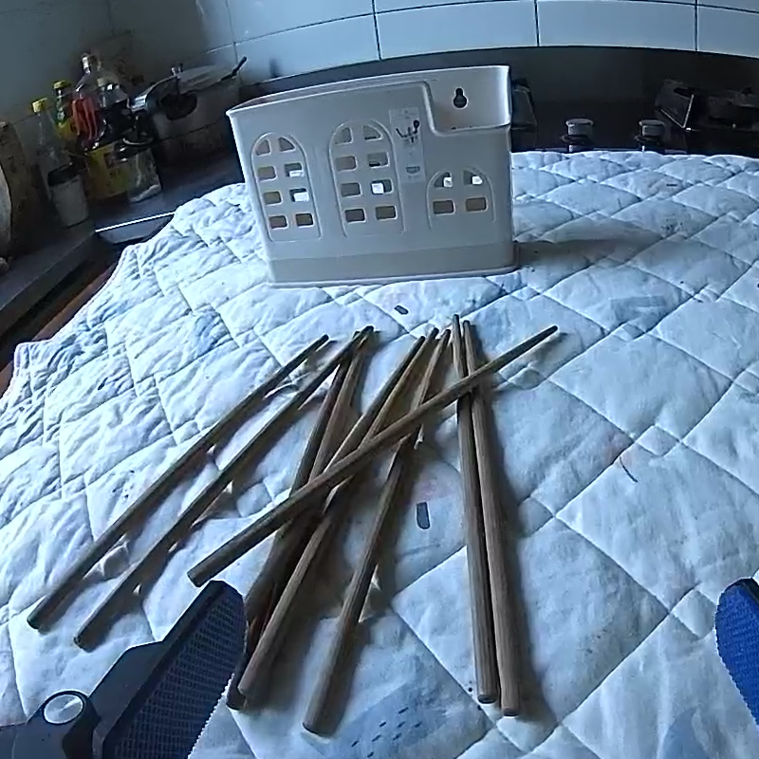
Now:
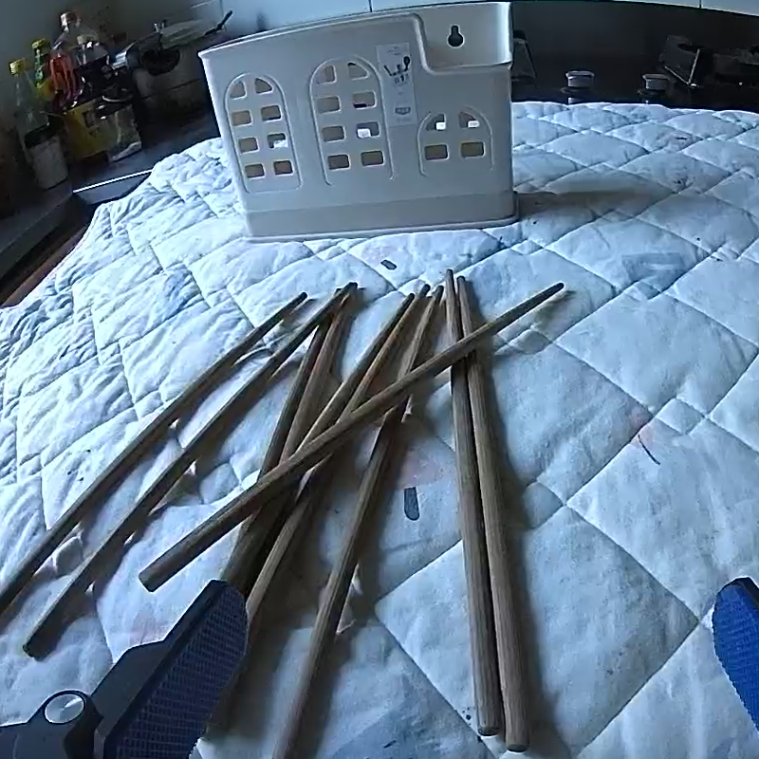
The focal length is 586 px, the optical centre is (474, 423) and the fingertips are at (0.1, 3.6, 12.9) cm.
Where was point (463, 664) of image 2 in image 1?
[466, 646]
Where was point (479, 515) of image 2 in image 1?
[480, 525]
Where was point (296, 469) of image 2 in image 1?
[322, 487]
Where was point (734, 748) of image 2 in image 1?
[697, 715]
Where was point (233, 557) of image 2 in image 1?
[268, 561]
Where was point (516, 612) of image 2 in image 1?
[511, 603]
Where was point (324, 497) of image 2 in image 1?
[348, 511]
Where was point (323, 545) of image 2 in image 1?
[346, 550]
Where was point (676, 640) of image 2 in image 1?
[648, 627]
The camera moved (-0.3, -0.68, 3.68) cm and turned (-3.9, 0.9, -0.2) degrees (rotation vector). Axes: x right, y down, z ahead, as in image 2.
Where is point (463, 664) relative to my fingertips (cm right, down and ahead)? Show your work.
Same point in image 1: (466, 646)
Lens distortion: small
Corrected for the turn = (466, 646) rotated by (3.9, -0.9, 0.2) degrees = (456, 601)
Parallax in y = 601 − 664 = -63 px
Pixels from centre = 601 − 423 = 178 px
Depth = (focal length × move down − pixels from centre × move ahead) / parallax = (586 × (-0.68) − 178 × 3.68) / (-63) = (-398.48 − 655.04) / (-63) = -1053.52 / (-63) = 16.7 cm
Right of the camera ≈ -0.3 cm
Down from the camera ≈ 7.3 cm
Offset = (right, down, depth) − fingertips = (-0.3, 7.3, 16.7) − (0.1, 3.6, 12.9) = (-0.4, 3.7, 3.8) cm
Would the fingertips close on that exact spot? no
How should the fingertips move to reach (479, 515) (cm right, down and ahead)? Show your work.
Same point in image 1: (480, 525)
Lens distortion: small
Corrected for the turn = (480, 525) rotated by (3.9, -0.9, 0.2) degrees = (470, 484)
Parallax in y = 484 − 515 = -31 px
Pixels from centre = 484 − 423 = 61 px
Depth = (focal length × move down − pixels from centre × move ahead) / parallax = (586 × (-0.68) − 61 × 3.68) / (-31) = (-398.48 − 224.48) / (-31) = -622.96 / (-31) = 20.1 cm
Right of the camera = (x − centre x) × depth / focal length = (479 − 474) × 20.1 / 586 = 0.2 cm
Down from the camera = (y − centre y) × depth / focal length = (515 − 423) × 20.1 / 586 = 3.2 cm
Offset = (right, down, depth) − fingertips = (0.2, 3.2, 20.1) − (0.1, 3.6, 12.9) = (0.1, -0.4, 7.2) cm
Would the fingertips close on that exact spot? no
